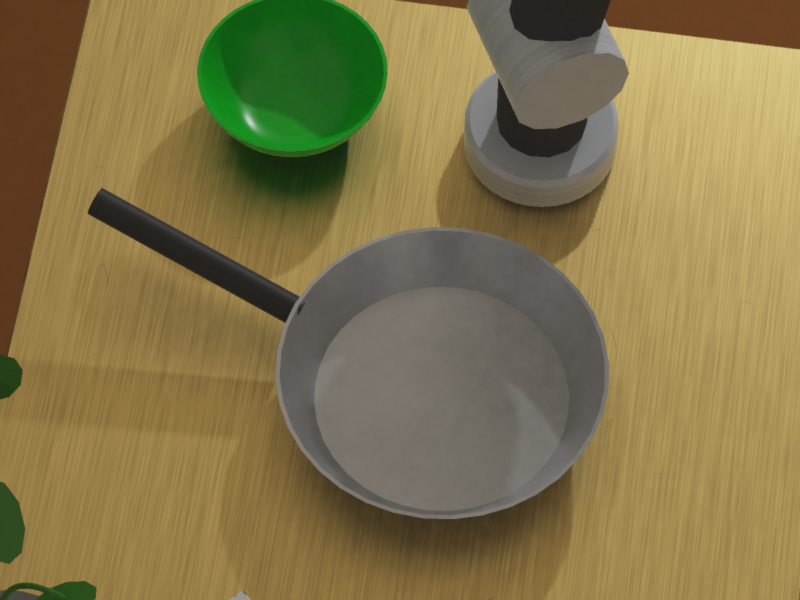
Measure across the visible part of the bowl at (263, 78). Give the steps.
True span ≈ 14.3 cm
Opposite edges: (197, 78), (386, 78)
Span in pixels = 386 - 197 = 189 px
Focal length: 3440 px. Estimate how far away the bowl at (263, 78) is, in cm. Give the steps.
Depth = focal length · true span / span in pixels = 3440 · 14.3 / 189 = 260.3 cm
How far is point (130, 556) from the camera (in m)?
2.450
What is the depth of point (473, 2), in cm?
250.5
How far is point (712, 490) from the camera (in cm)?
247.7
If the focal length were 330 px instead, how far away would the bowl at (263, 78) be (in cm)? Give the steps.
Depth = focal length · true span / span in pixels = 330 · 14.3 / 189 = 25.0 cm
